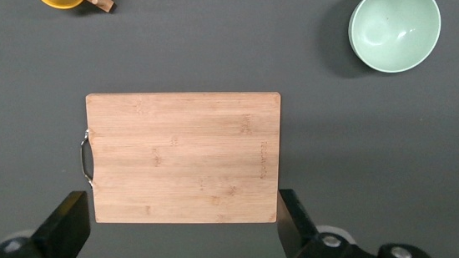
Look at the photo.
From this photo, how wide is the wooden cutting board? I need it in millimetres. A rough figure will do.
about 327 millimetres

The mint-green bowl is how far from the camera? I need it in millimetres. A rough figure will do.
about 529 millimetres

